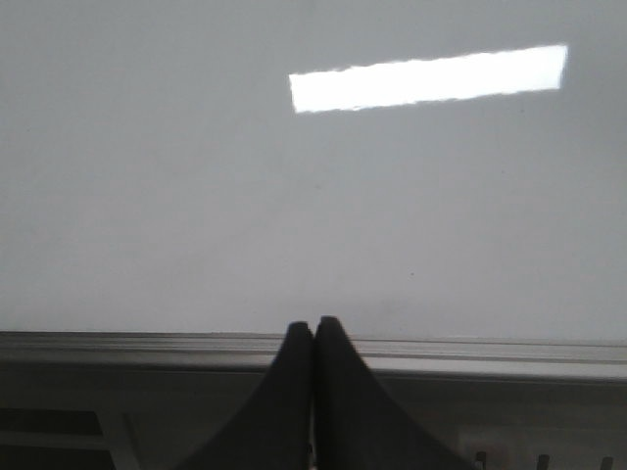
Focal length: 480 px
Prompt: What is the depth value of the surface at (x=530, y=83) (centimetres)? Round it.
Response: 27 cm from the camera.

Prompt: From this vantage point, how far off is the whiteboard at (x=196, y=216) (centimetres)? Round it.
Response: 29 cm from the camera.

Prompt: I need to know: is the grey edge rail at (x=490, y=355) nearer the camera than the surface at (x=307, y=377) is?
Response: nope

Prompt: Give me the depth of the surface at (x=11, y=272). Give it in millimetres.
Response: Looks like 304 mm.

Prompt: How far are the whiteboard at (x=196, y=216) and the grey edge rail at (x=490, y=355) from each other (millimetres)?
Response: Looks like 183 mm.

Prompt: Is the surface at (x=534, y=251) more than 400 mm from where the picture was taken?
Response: nope

